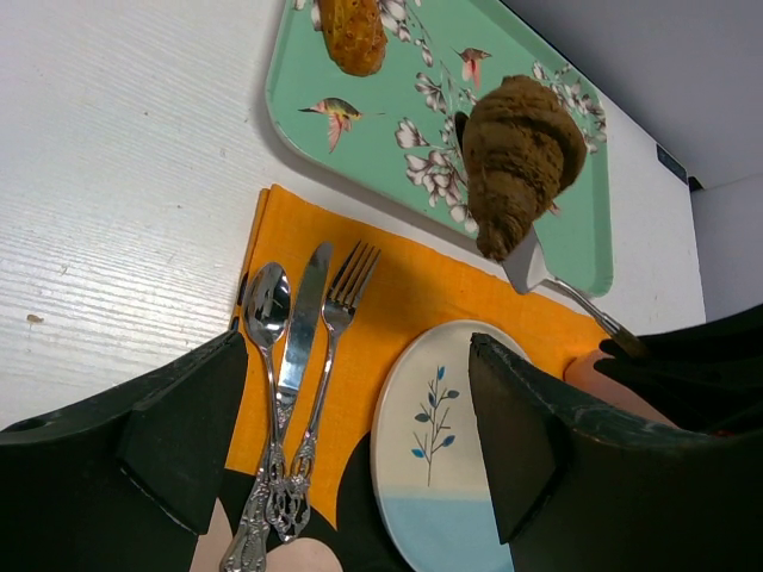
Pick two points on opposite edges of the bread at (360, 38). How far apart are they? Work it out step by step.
Physical size ≈ 5.2 cm
Edges: (324, 38), (386, 38)
Apparent size = 386 - 324 = 62 px
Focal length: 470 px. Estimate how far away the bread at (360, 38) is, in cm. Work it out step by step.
Distance = focal length × physical size / apparent size = 470 × 5.2 / 62 = 39.4 cm
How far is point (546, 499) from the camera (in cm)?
8.2
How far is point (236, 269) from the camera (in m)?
0.306
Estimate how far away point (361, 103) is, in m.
0.397
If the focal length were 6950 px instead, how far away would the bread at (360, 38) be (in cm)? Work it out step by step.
Distance = focal length × physical size / apparent size = 6950 × 5.2 / 62 = 582.9 cm
